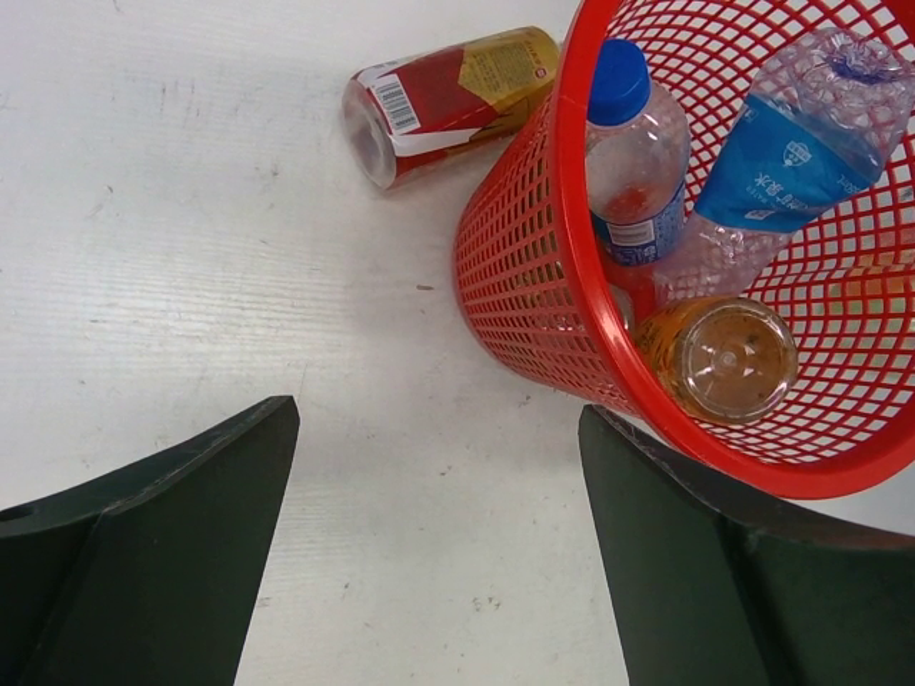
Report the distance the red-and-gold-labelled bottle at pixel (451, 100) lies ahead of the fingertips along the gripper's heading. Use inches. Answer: 9.8 in along the approach axis.
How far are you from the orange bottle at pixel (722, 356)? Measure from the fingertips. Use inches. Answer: It's 7.1 in.
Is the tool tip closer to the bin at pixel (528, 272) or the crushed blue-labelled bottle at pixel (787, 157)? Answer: Pretty sure it's the bin.
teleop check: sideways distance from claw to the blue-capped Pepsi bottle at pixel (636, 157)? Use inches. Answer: 3.4 in to the right, roughly.
